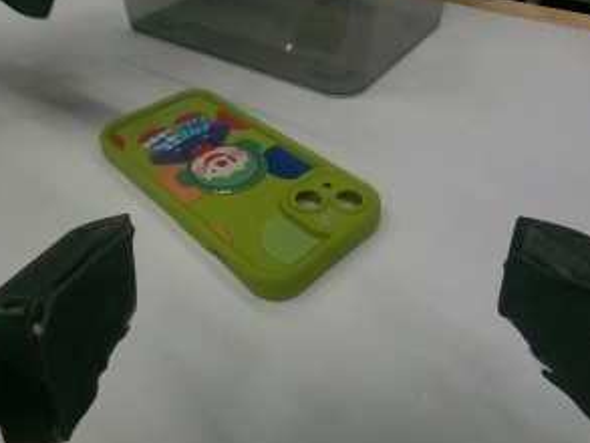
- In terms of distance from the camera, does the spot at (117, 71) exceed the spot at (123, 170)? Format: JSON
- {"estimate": true}
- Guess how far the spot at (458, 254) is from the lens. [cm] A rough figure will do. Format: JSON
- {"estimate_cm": 19}
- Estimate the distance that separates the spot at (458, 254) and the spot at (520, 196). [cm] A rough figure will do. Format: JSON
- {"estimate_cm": 5}
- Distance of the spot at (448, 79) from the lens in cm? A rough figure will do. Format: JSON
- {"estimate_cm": 30}
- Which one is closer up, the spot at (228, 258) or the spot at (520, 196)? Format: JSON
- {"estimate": "spot at (228, 258)"}
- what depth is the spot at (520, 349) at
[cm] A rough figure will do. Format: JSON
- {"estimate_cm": 16}
